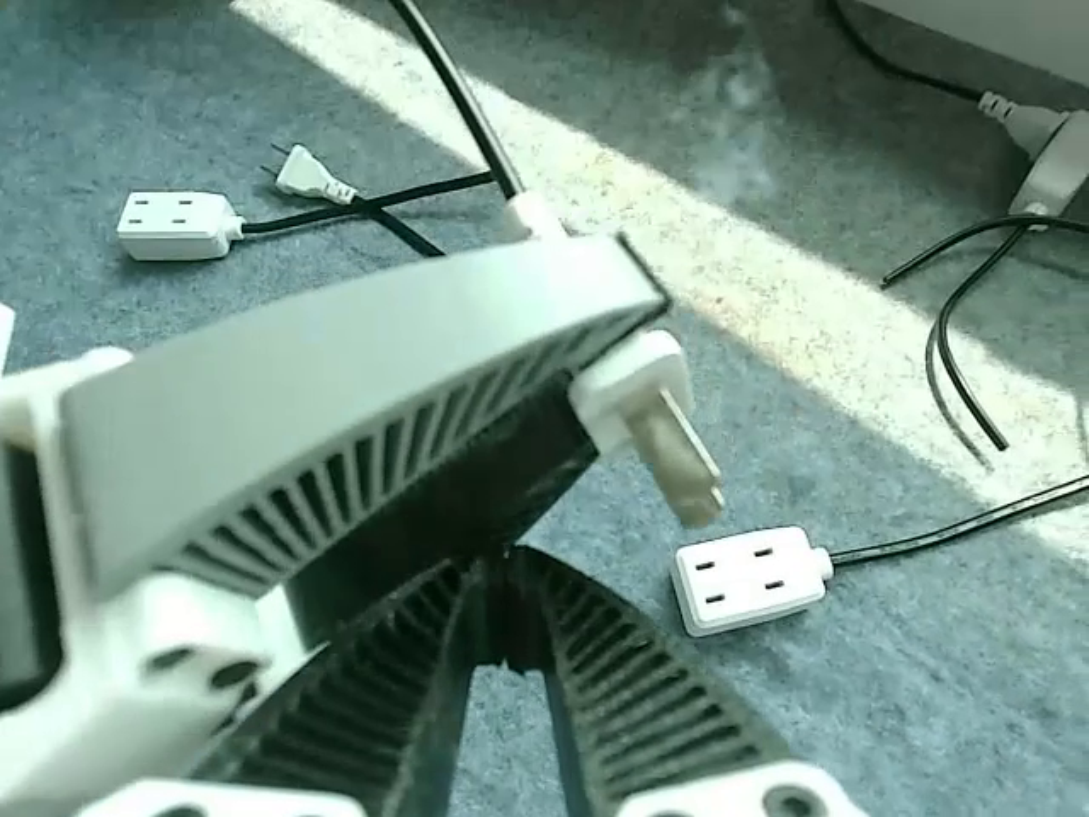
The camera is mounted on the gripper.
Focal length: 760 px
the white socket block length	6 cm
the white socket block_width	3 cm
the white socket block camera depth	27 cm
